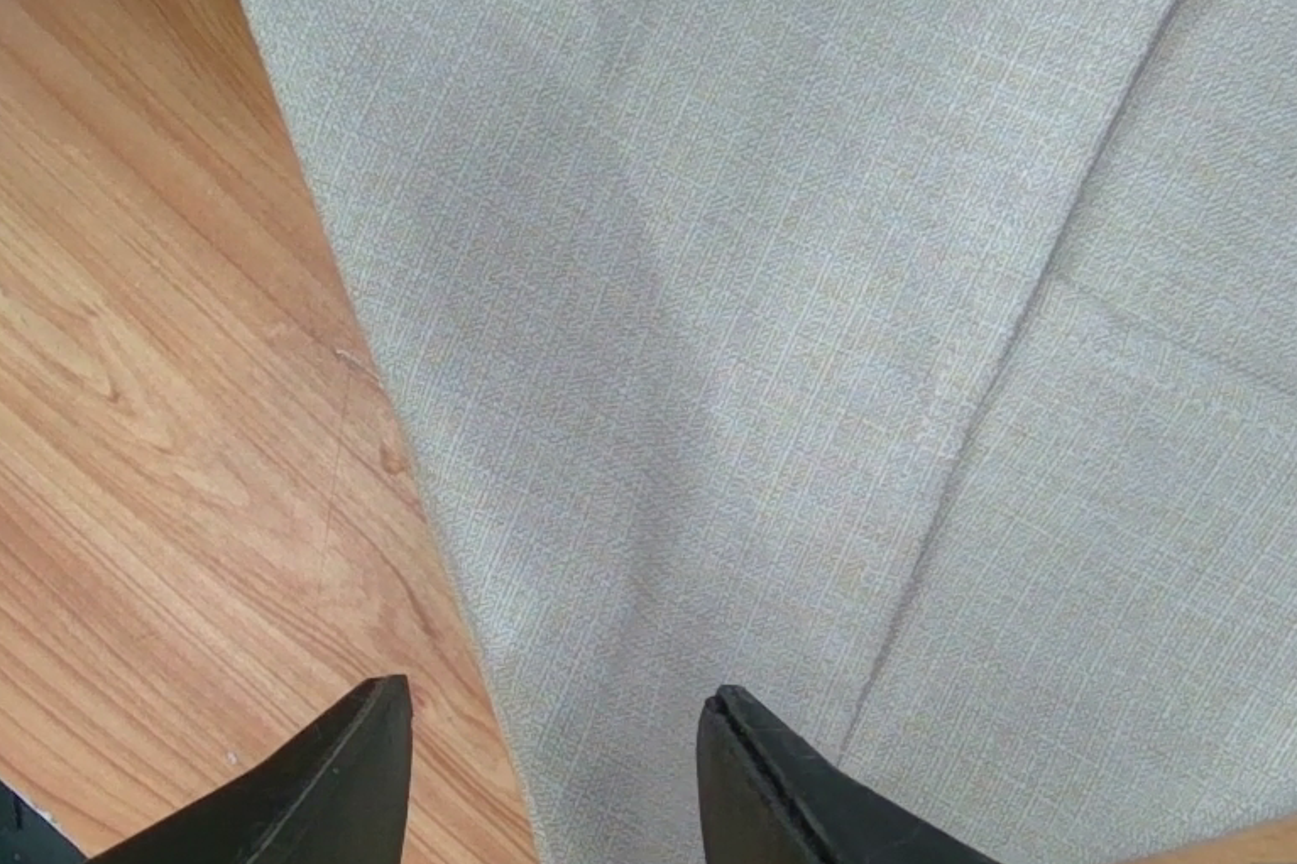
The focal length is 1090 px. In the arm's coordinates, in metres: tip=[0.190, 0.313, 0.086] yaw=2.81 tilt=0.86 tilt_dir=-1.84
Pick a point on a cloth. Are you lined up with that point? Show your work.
Cloth: at (1013, 337)
Where the gripper would land if it went straight down: (577, 663)
Gap right in the image ≈ 0.085 m
Gap up in the image ≈ 0.062 m
Image right, in the arm's axes = (cos(yaw), sin(yaw)) = (cos(2.81), sin(2.81)) = (-0.946, 0.326)
Image up, in the arm's axes = (-sin(yaw), cos(yaw)) = (-0.326, -0.946)
Move = gap right * image right + gap up * image up = 0.085 * (-0.946, 0.326) + 0.062 * (-0.326, -0.946) = (-0.101, -0.031) m
New position = tip + move = (0.190, 0.313) + (-0.101, -0.031) = (0.089, 0.282) m
Length of the move = sqrt((-0.101)^2 + (-0.031)^2) = 0.106 m
Lined up (within 0.02 m)? 0.106 >= 0.02, so no
